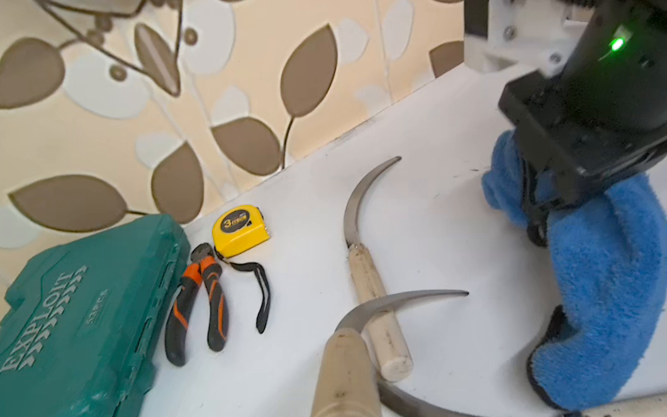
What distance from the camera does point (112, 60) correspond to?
0.485 meters

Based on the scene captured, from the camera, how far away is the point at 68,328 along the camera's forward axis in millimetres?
367

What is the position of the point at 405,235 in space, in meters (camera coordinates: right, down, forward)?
(0.069, 0.026, 0.398)

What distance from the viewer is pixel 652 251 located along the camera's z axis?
20.2 cm

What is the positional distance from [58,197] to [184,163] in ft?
0.477

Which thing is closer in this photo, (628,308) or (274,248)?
(628,308)

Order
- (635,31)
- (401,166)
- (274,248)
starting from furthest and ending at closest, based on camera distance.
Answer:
1. (401,166)
2. (274,248)
3. (635,31)

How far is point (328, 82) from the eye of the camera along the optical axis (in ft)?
1.965

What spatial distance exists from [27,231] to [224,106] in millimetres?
269

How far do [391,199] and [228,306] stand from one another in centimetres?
19.4

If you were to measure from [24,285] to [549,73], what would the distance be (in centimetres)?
52.6

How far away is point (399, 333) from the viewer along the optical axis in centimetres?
30.3

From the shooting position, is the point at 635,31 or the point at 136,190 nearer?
the point at 635,31

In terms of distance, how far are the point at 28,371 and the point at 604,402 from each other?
41.6cm

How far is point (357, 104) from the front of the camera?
24.75 inches

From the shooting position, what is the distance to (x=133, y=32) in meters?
0.484

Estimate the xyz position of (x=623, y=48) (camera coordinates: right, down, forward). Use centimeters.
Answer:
(13.3, -6.7, 19.7)

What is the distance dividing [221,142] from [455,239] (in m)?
0.336

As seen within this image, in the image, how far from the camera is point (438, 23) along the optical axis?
63.9cm

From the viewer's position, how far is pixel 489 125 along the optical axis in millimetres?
494

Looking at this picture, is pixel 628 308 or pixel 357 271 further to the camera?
pixel 357 271

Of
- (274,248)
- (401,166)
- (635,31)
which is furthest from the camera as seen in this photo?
(401,166)

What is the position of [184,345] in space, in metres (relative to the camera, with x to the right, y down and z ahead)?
(-0.135, 0.117, 0.376)
